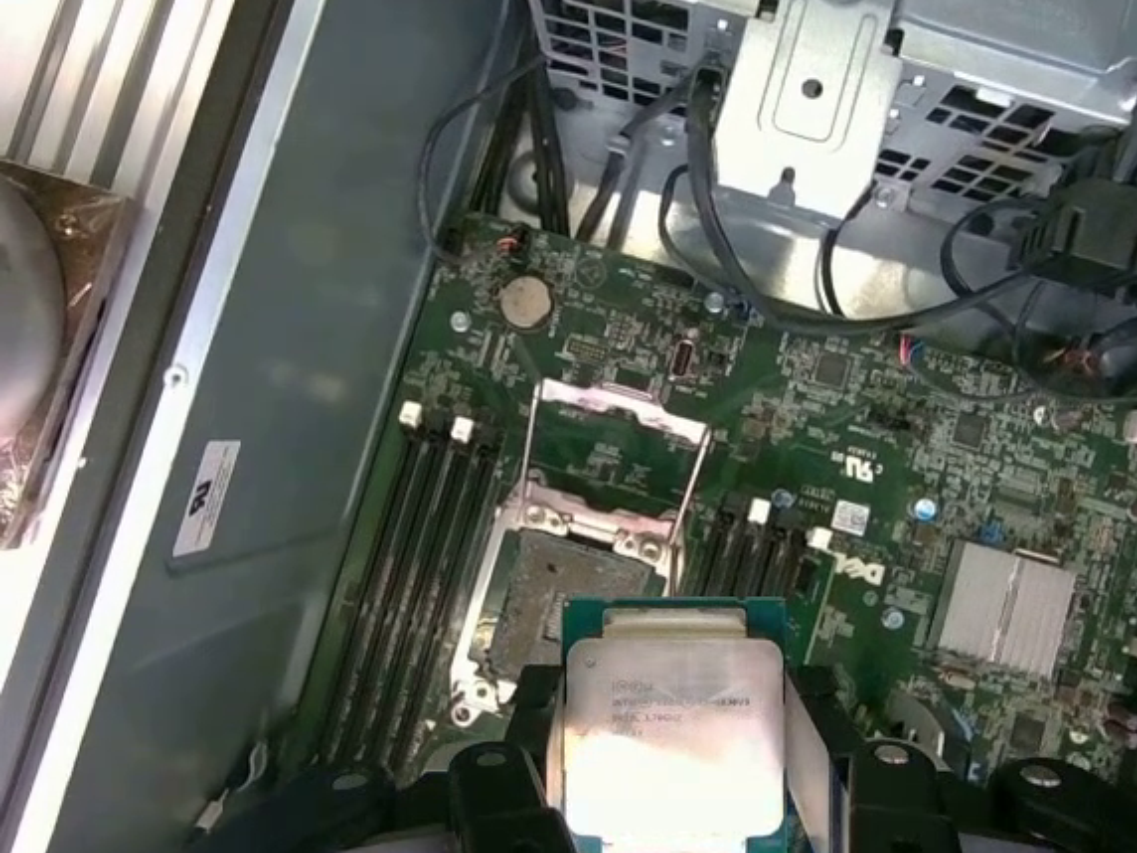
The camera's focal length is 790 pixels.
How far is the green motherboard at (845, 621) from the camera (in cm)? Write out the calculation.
Actual size ≈ 30.0 cm
Endpoints: (368, 481), (1114, 701)
Size in pixels = √((1114 − 368)² + (701 − 481)²) = 778 px
Distance from the camera = focal length × actual size ÷ size in pixels = 790 × 30.0 ÷ 778 = 30.5 cm
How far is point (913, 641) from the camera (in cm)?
30.2
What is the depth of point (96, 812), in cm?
19.6
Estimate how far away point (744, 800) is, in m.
0.150
